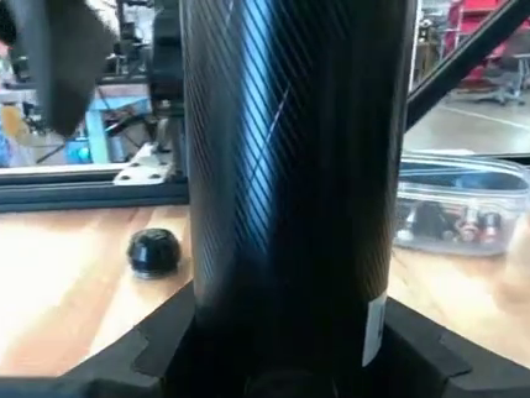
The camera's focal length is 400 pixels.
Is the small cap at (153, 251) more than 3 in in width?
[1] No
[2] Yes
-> 1
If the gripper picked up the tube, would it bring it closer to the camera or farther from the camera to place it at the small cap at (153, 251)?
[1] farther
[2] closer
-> 1
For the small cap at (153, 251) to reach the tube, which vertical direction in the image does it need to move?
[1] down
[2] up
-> 2
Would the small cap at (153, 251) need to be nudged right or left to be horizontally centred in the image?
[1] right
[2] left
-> 1
